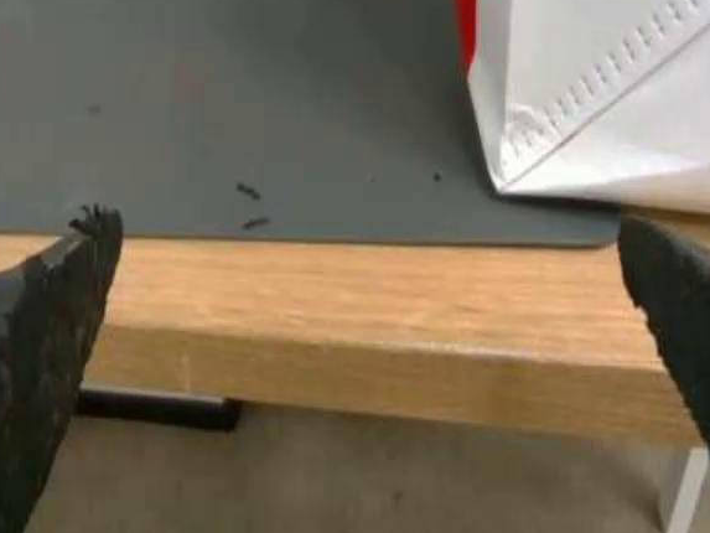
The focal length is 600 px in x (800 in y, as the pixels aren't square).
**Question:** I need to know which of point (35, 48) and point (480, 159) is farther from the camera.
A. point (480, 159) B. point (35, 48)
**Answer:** B

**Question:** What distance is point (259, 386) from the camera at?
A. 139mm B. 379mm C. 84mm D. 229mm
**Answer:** D

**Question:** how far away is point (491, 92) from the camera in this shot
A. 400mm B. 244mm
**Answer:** B

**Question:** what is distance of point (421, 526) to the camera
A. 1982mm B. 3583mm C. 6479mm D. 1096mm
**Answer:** D

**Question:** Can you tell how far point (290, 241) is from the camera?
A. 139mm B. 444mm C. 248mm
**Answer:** C

